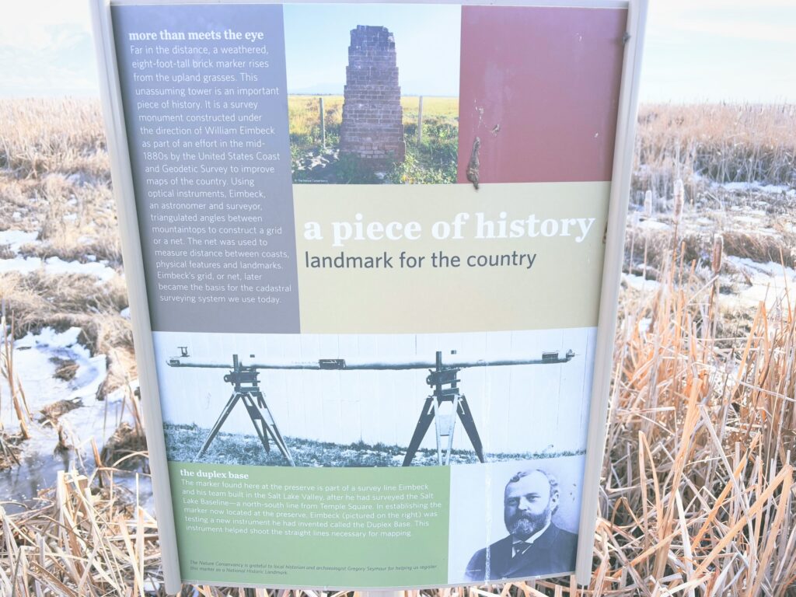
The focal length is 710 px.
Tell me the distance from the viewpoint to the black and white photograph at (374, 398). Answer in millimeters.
~982mm
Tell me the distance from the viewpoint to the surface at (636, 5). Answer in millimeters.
~871mm
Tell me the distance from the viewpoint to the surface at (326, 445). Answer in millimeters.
~999mm
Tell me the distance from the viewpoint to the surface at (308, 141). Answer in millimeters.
~888mm
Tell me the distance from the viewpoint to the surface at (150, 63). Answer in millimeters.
~883mm
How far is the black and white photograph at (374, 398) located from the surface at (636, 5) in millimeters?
~606mm
